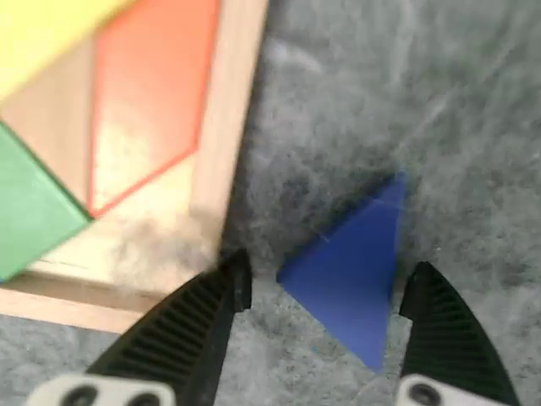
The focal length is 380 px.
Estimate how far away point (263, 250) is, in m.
0.119
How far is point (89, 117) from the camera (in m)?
0.097
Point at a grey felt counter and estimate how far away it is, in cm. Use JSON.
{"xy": [439, 101], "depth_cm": 10.3}
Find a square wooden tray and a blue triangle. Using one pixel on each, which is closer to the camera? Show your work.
Square wooden tray: at (232, 118), depth ≈ 9.7 cm
Blue triangle: at (351, 280), depth ≈ 11.9 cm
Compare the depths: 9.7 < 11.9
Answer: square wooden tray
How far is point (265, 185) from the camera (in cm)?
11.2
